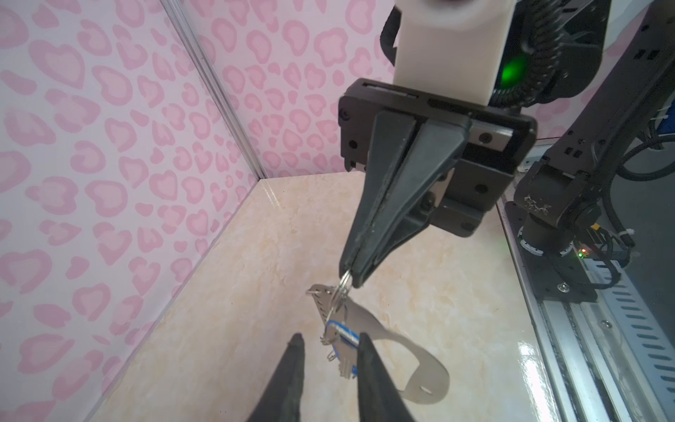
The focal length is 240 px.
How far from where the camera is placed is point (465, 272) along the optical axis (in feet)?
1.36

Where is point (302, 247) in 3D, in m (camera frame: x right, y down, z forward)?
(-0.063, 0.083, 0.573)

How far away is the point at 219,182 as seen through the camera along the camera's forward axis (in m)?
0.75

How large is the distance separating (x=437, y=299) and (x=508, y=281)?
0.12 m

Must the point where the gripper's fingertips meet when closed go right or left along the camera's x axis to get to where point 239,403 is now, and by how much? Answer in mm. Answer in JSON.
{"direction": "left", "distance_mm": 138}

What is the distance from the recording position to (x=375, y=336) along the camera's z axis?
11.0cm

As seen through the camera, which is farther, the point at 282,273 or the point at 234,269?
the point at 234,269

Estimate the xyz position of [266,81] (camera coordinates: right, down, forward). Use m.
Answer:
(-0.180, -0.355, 0.692)

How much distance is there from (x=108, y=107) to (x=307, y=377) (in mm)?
631

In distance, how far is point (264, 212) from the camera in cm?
72.0

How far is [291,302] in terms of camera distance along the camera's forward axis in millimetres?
475

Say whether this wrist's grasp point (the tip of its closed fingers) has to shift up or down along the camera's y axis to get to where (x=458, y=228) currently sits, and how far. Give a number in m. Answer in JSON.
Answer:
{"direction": "up", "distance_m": 0.041}

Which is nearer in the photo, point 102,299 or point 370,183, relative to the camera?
point 370,183

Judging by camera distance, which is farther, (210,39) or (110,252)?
(210,39)

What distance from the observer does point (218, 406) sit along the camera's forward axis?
37.8cm

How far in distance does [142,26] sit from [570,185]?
0.87 m

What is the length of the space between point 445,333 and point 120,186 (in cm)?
68.2

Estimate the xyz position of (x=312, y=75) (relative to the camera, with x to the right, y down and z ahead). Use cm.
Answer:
(-4.3, -34.9, 65.0)

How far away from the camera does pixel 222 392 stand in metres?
0.39

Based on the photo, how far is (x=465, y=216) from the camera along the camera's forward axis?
14.1 centimetres

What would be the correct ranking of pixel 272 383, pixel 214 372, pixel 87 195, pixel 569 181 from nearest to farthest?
pixel 272 383 → pixel 569 181 → pixel 214 372 → pixel 87 195

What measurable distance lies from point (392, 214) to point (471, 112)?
0.231ft

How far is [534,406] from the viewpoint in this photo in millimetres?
282

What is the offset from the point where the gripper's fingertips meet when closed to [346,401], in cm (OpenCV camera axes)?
(2.7, 20.3, 24.2)

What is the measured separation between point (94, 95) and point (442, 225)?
66.8cm

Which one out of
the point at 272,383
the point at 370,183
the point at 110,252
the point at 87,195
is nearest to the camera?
the point at 272,383

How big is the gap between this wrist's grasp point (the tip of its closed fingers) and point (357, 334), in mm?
16
